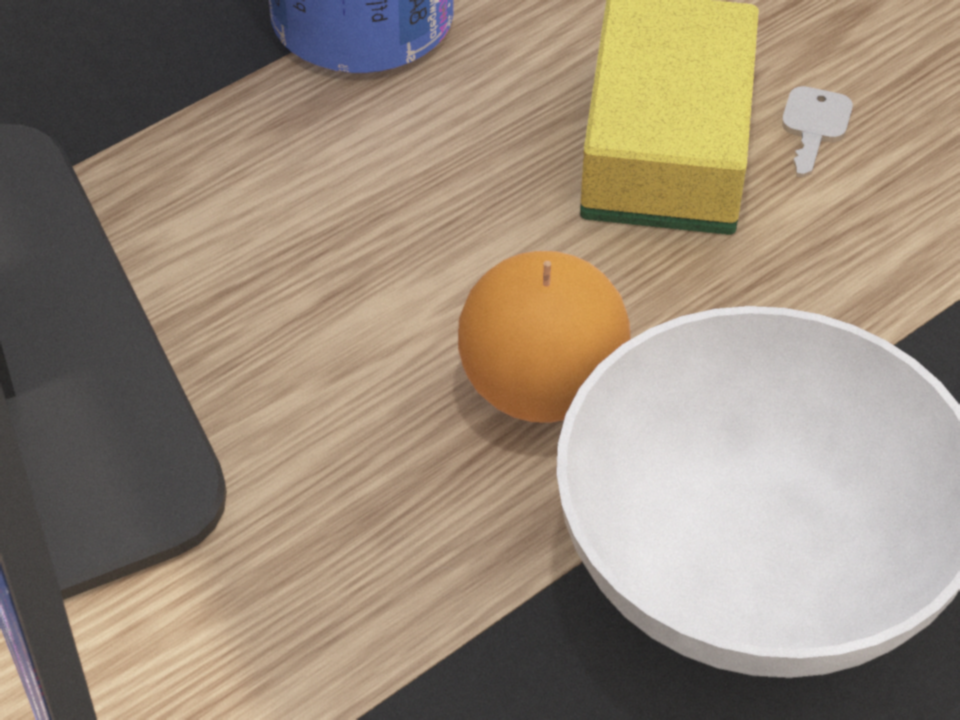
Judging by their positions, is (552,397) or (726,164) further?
(726,164)

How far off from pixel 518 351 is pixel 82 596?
0.166 meters

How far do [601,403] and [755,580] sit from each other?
78 millimetres

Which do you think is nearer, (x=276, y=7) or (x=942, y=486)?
(x=942, y=486)

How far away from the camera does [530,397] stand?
2.217 feet

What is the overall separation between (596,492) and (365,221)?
0.545ft

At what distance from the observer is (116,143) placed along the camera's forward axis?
0.797 m

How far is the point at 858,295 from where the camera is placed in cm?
74.7

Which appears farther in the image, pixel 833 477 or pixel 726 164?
pixel 726 164

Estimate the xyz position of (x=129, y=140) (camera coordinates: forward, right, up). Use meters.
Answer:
(0.797, -0.140, 0.088)

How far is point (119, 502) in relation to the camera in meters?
0.673

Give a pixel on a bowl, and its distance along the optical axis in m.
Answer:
(766, 490), 0.685 m

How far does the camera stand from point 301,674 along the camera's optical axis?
2.110ft

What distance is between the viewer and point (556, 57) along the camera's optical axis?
0.829 meters

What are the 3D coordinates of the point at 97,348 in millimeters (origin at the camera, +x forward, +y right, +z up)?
(716, -137, 4)

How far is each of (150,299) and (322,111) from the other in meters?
0.117

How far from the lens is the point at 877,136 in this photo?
80.1cm

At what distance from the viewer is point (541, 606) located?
2.168 ft
